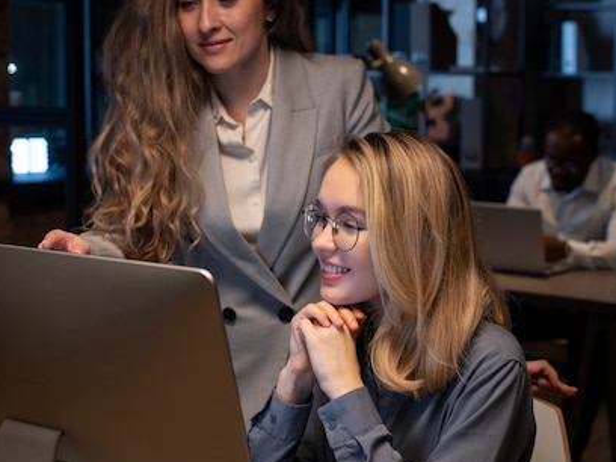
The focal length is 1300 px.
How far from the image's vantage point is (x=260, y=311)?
2.22 m

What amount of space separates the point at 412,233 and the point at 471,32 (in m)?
6.63

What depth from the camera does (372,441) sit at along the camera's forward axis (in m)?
1.54

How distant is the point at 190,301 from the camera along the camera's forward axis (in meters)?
1.19

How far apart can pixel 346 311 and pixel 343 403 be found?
0.12 m

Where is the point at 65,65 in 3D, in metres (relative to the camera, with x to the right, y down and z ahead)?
(-0.61, -0.41, 3.24)

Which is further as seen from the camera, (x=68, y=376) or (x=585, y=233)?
(x=585, y=233)

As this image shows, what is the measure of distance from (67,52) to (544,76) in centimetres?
607

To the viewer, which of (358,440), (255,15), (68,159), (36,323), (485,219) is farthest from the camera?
(485,219)

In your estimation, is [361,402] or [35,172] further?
[35,172]

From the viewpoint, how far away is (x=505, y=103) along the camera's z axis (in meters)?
8.55

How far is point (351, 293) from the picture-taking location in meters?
1.65

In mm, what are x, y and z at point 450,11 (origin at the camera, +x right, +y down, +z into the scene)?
(822, -1266, 7444)

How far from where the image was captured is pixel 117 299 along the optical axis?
124 centimetres

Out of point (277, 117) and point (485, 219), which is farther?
point (485, 219)

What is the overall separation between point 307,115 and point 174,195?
28cm

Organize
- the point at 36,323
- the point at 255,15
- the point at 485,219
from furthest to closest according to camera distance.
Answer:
the point at 485,219, the point at 255,15, the point at 36,323

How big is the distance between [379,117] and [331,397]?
2.99ft

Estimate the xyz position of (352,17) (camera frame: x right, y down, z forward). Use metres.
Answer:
(0.28, -1.34, 8.09)

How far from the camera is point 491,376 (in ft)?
5.25

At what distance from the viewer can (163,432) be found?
1.29 metres

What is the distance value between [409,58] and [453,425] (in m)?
6.11

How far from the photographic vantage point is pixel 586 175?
188 inches
